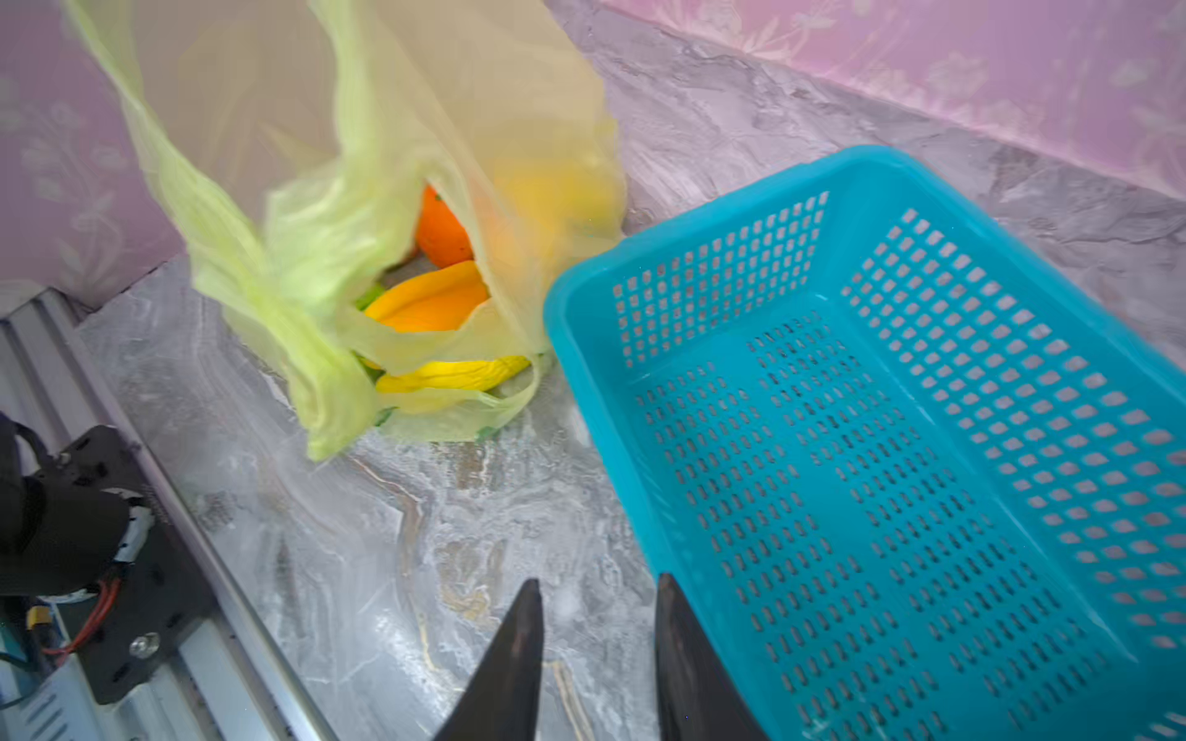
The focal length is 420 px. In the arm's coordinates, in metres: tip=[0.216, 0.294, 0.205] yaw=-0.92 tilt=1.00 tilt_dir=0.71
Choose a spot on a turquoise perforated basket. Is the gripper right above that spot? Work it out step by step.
Turquoise perforated basket: at (706, 283)
Going straight down, the gripper lands at: (617, 613)
Gap right in the picture ≈ 0.070 m
Gap up in the picture ≈ 0.189 m
Picture right, in the arm's axes = (cos(yaw), sin(yaw)) = (cos(-0.92), sin(-0.92)) = (0.606, -0.796)
Picture up, in the arm's axes = (-sin(yaw), cos(yaw)) = (0.796, 0.606)
Move = gap right * picture right + gap up * picture up = 0.070 * (0.606, -0.796) + 0.189 * (0.796, 0.606) = (0.193, 0.059) m
Goal = tip + move = (0.216, 0.294) + (0.193, 0.059) = (0.409, 0.353) m
Length of the move = sqrt(0.193^2 + 0.059^2) = 0.202 m
Lined up (within 0.02 m)? 0.202 >= 0.02, so no
